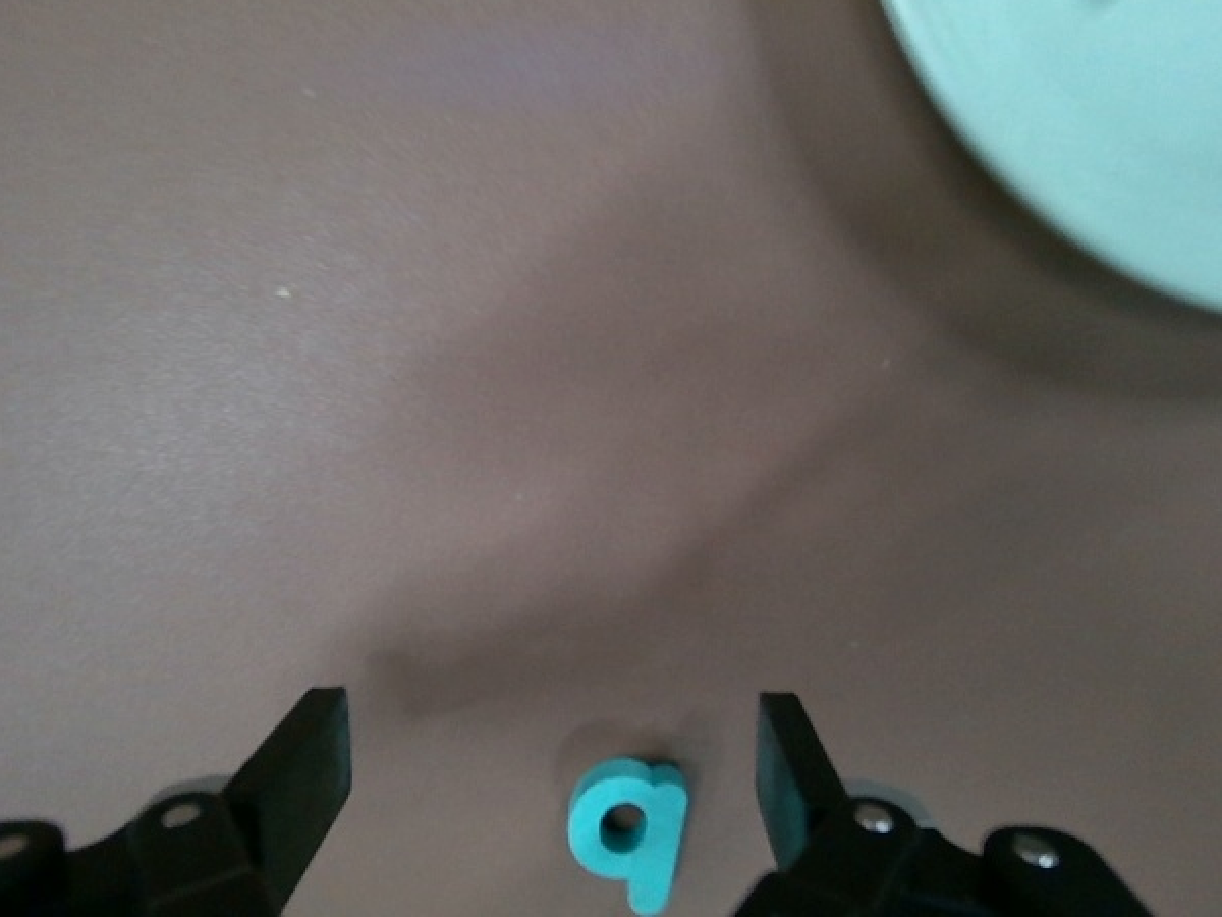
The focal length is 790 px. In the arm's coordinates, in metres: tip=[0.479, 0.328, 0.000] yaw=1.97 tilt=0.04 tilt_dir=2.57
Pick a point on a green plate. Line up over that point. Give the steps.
Green plate: pixel (1056, 123)
Going straight down, the gripper lands at: (561, 701)
Error right in the image: about 0.100 m
Error up in the image: about 0.118 m
Image right, in the arm's axes = (cos(yaw), sin(yaw)) = (cos(1.97), sin(1.97)) = (-0.389, 0.921)
Image up, in the arm's axes = (-sin(yaw), cos(yaw)) = (-0.921, -0.389)
Move = error right * image right + error up * image up = 0.100 * (-0.389, 0.921) + 0.118 * (-0.921, -0.389) = (-0.148, 0.046) m
Target = tip + move = (0.479, 0.328) + (-0.148, 0.046) = (0.331, 0.374) m
Distance to move = sqrt((-0.148)^2 + 0.046^2) = 0.155 m
Lined up before moving (within 0.02 m)? 0.155 >= 0.02, so no
